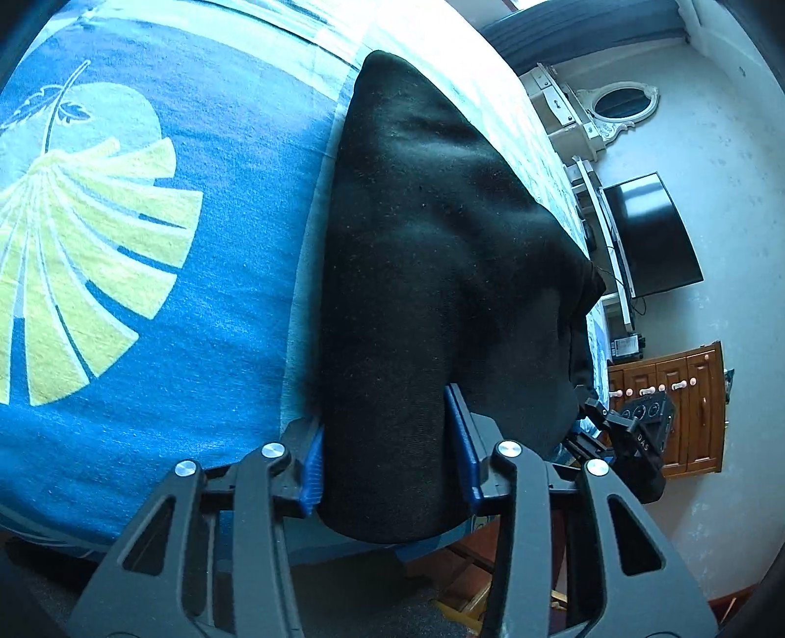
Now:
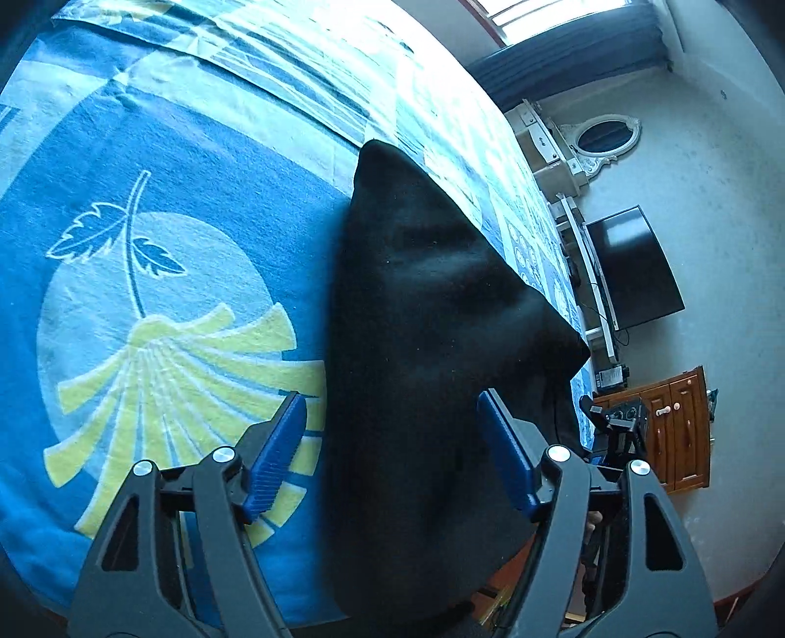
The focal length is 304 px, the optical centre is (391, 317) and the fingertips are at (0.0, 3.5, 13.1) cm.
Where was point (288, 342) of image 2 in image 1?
[166, 171]
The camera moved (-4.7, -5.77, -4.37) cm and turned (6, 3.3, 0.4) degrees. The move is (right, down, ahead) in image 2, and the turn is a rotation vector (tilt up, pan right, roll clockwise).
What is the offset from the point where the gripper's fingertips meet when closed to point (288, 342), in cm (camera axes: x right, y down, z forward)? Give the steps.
Match in image 1: (166, 171)
Lens distortion: too large to triangulate
Depth by eye ~ 12.5 cm
Right of the camera ~ -4.4 cm
Down from the camera ~ 1.1 cm
Offset = (right, down, depth) - fingertips = (-4.4, 1.1, 12.5) - (0.0, 3.5, 13.1) = (-4.4, -2.4, -0.6) cm
Between the fingers? no
